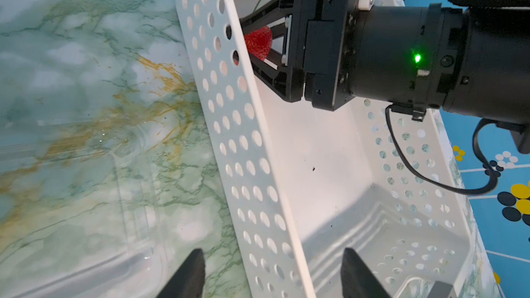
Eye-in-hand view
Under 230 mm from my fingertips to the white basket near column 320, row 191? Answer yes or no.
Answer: yes
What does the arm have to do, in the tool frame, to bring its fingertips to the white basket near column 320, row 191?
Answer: 53 mm to the right, 90 mm down, 137 mm forward
